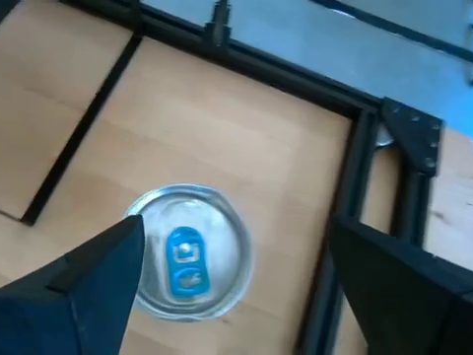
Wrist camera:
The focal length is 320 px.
| fingertip move to the can | 0.02 metres left, 0.09 metres down, 0.12 metres forward |
